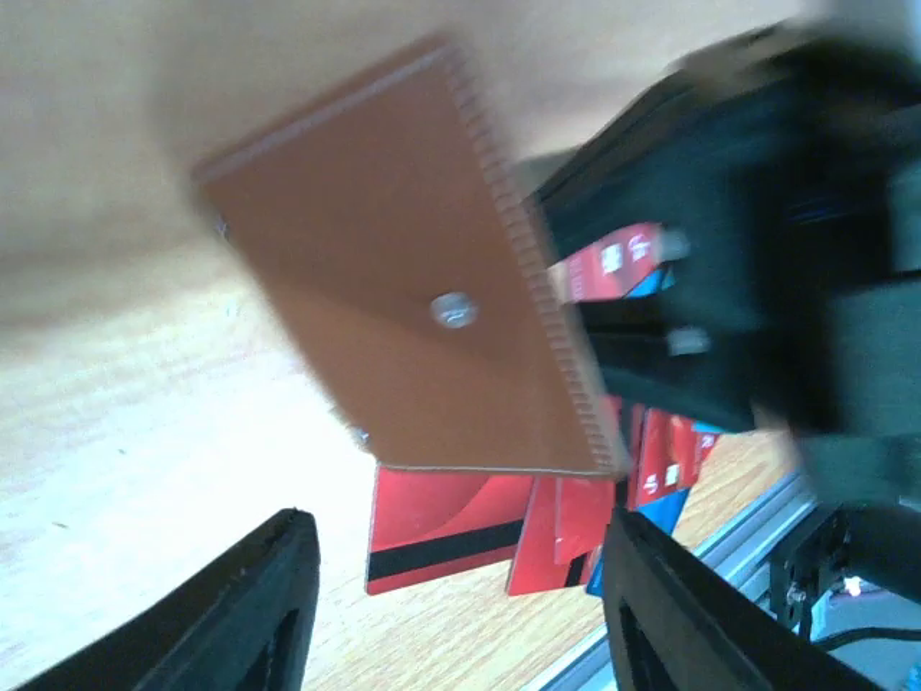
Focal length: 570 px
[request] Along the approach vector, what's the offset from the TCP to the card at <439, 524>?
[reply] About 8.8 cm.
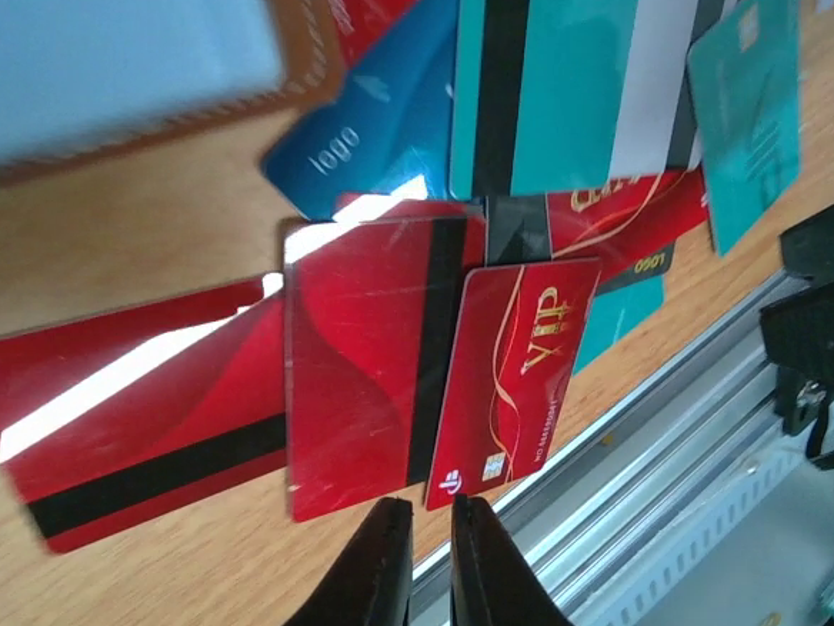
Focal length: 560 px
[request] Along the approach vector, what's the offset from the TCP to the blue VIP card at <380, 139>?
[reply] About 5.8 cm.
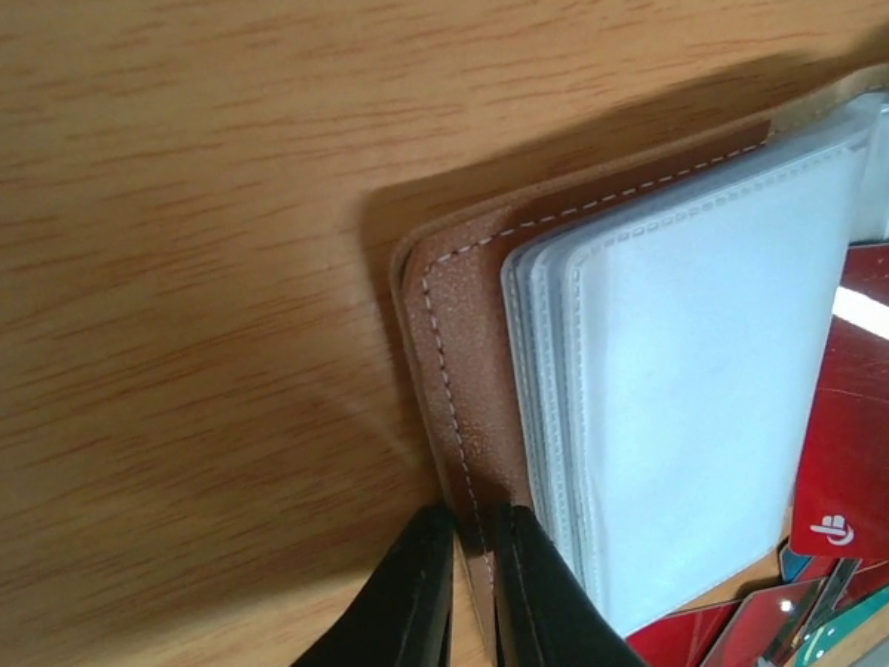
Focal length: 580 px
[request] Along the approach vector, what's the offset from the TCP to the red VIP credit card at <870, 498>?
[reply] About 3.0 cm.
